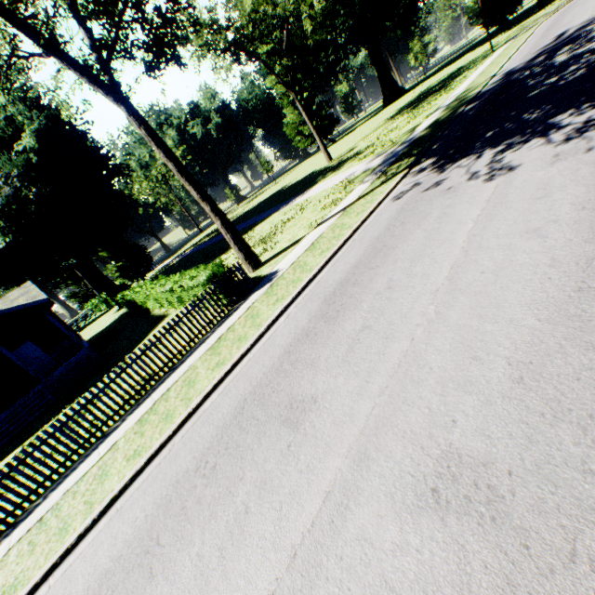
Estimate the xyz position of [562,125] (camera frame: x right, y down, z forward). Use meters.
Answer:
(7.39, -4.80, 8.28)

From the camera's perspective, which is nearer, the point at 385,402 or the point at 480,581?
the point at 480,581

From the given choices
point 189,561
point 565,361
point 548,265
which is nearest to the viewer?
point 565,361

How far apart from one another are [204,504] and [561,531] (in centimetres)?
445

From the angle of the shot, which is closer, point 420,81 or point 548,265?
point 548,265

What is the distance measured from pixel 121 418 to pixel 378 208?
445 inches

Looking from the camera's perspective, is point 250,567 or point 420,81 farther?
point 420,81

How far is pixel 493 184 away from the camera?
25.5 ft

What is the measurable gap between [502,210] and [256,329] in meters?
6.68

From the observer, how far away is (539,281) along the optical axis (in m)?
4.44

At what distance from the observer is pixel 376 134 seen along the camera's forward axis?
31750 millimetres

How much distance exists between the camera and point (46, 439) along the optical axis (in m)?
8.09

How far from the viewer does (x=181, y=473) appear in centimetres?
555

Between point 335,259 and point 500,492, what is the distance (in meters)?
7.70

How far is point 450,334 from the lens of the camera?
15.1ft

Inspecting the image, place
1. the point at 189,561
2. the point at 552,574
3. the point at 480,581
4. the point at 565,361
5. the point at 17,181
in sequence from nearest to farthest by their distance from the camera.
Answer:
1. the point at 552,574
2. the point at 480,581
3. the point at 565,361
4. the point at 189,561
5. the point at 17,181

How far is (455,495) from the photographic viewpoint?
2953 mm

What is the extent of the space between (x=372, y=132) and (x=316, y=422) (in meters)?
39.3

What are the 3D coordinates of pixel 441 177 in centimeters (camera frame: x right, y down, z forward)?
(502, -421, 1041)

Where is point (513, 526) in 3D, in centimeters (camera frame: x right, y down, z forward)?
(185, 196, 255)

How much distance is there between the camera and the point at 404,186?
39.1 feet

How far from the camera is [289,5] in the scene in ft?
98.4

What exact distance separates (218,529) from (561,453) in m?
4.22
